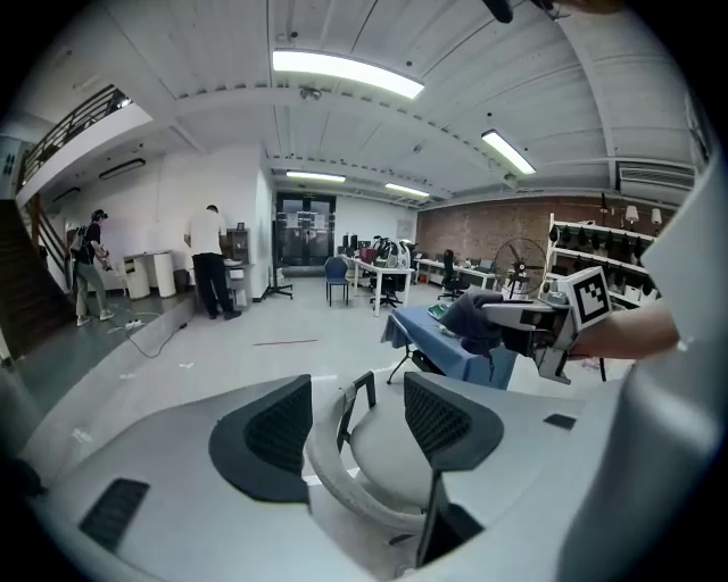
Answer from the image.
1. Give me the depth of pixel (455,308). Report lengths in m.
0.26
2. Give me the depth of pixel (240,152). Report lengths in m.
2.01
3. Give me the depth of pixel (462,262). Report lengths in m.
4.24
